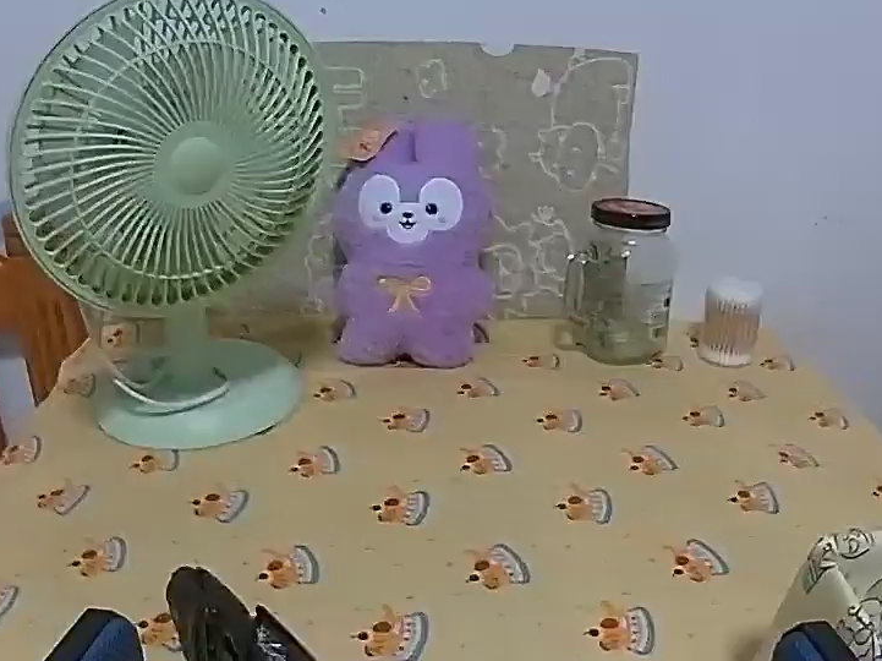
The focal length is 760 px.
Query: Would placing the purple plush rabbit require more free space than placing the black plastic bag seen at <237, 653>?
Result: yes
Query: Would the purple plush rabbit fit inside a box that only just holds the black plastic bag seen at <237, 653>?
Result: no
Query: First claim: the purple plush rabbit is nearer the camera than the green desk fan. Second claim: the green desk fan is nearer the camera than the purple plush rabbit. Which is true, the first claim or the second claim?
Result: the second claim
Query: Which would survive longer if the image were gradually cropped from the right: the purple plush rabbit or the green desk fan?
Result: the green desk fan
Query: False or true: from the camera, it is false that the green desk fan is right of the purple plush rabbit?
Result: true
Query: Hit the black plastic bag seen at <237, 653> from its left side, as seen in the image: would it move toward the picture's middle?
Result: yes
